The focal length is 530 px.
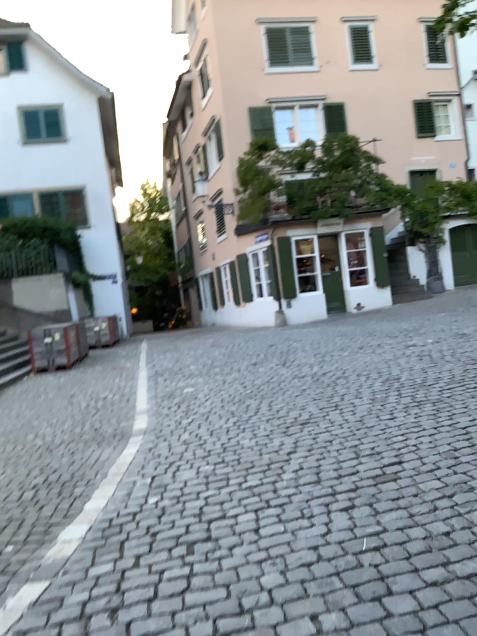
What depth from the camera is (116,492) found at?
3.84 metres

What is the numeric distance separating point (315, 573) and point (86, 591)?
1089 millimetres

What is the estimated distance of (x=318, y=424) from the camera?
15.4 feet

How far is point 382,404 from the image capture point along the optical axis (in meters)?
4.95

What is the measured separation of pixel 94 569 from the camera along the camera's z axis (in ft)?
9.09

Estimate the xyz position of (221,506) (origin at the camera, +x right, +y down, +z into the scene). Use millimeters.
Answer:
(-101, 1216, 3320)

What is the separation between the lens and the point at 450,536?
2.63 m

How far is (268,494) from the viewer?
3406mm

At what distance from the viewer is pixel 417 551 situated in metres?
2.53

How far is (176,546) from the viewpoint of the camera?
289cm

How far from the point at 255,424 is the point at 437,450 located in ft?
5.66

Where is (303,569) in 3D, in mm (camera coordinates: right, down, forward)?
(307, 1203, 2494)

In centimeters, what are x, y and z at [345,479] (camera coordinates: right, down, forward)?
(70, 109, 347)

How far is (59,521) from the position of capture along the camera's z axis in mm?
3465
